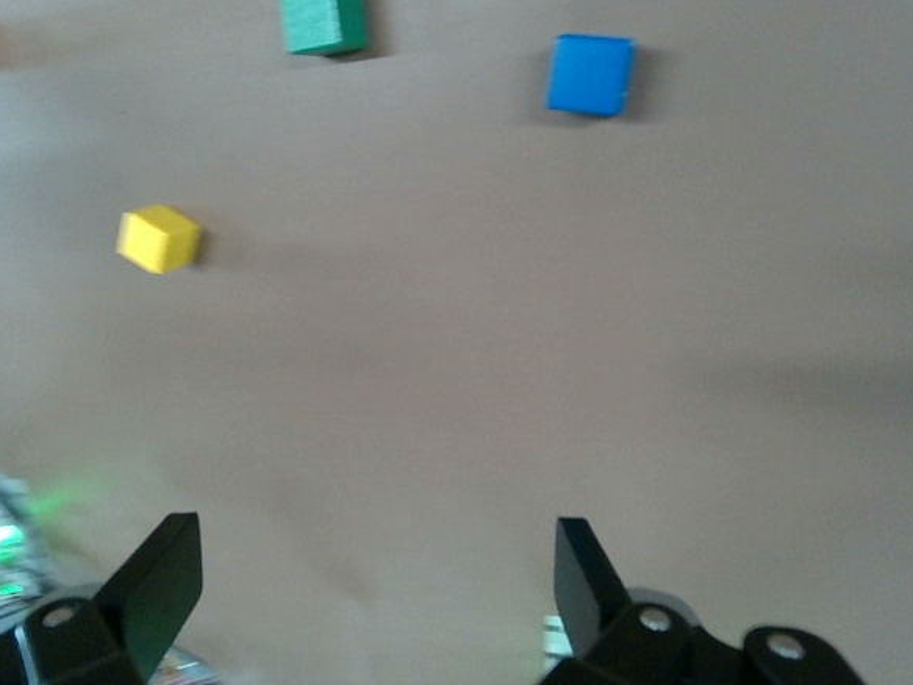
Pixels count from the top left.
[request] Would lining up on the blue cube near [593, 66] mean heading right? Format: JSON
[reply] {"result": true}
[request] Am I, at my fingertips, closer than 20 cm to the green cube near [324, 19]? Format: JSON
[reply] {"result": false}
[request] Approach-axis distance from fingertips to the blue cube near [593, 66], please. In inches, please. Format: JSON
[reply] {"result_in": 10.7}
